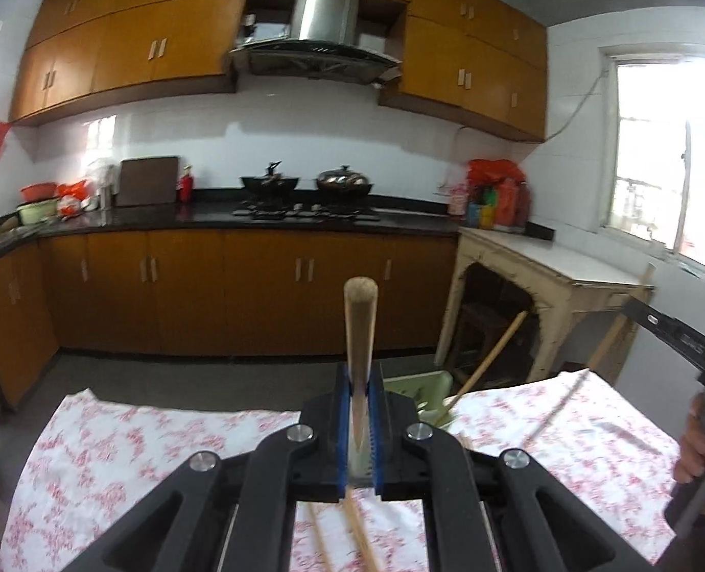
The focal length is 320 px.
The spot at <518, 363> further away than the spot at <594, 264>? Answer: Yes
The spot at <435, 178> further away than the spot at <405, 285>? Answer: Yes
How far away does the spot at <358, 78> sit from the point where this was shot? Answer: ~1.58 m
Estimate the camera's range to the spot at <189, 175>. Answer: ~1.59 m
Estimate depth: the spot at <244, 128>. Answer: ~1.64 m
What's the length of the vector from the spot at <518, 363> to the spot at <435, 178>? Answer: ~1.33 m
